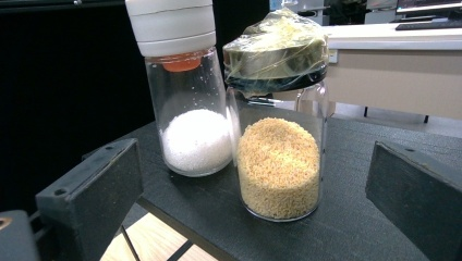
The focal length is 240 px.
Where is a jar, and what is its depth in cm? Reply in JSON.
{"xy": [186, 85], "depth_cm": 16.6}
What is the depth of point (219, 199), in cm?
17.5
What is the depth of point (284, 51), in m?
0.105
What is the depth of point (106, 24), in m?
1.035
